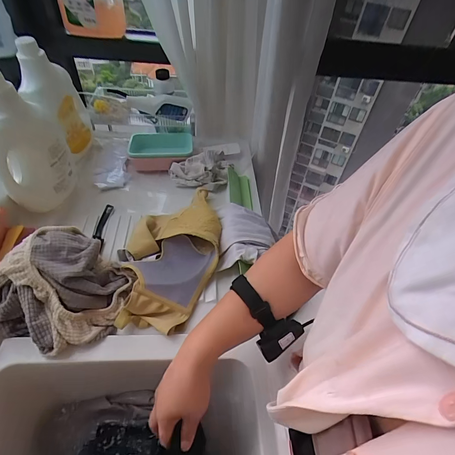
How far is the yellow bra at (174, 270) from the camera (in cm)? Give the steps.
Edges: (197, 189), (180, 325)
Physical size ≈ 28.8 cm
Apparent size = √((197 − 180)² + (325 − 189)²) = 137 px
Focal length ≈ 300 px
Depth = focal length × physical size / apparent size = 300 × 28.8 / 137 = 63.1 cm
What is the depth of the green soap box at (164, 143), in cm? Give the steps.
Edges: (128, 145), (192, 145)
Physical size ≈ 18.1 cm
Apparent size = 192 − 128 = 64 px
Depth = focal length × physical size / apparent size = 300 × 18.1 / 64 = 84.8 cm
